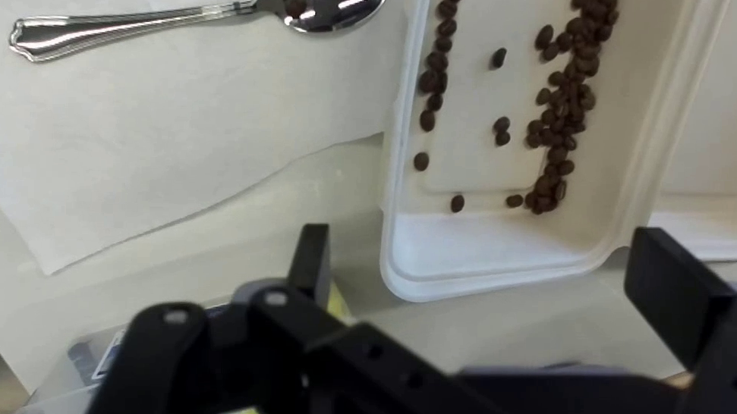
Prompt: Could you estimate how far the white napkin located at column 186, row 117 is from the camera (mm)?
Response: about 280 millimeters

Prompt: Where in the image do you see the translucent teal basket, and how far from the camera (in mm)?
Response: not found

